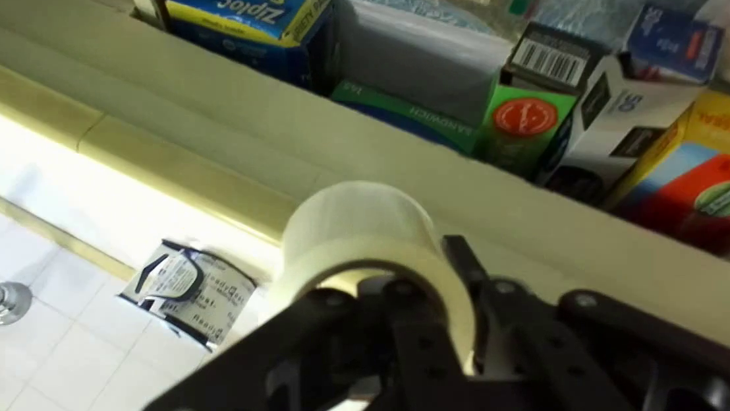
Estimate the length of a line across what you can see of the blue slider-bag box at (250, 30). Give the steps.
True size ≈ 12.1 cm
Edges: (170, 26), (336, 36)
Size in pixels = √((336 - 170)² + (36 - 26)²) = 166 px
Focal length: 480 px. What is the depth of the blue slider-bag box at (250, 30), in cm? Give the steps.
Distance = focal length · true size / size in pixels = 480 · 12.1 / 166 = 35.0 cm
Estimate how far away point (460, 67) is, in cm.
34.6
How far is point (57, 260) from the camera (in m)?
0.871
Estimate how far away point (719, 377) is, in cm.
9.4
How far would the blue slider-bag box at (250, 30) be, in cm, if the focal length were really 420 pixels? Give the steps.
Distance = focal length · true size / size in pixels = 420 · 12.1 / 166 = 30.6 cm
